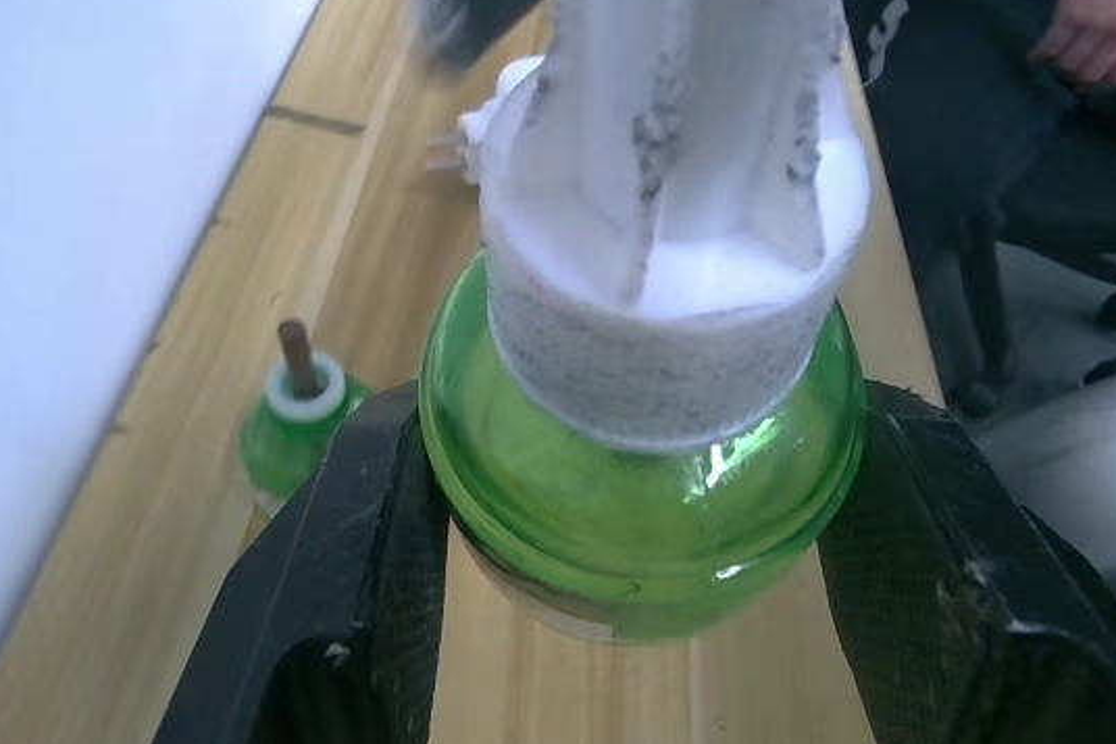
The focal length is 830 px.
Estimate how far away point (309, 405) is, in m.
0.220
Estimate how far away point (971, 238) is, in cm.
88.1
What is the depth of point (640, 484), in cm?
6.6
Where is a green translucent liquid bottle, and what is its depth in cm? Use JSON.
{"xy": [617, 544], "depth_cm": 6.7}
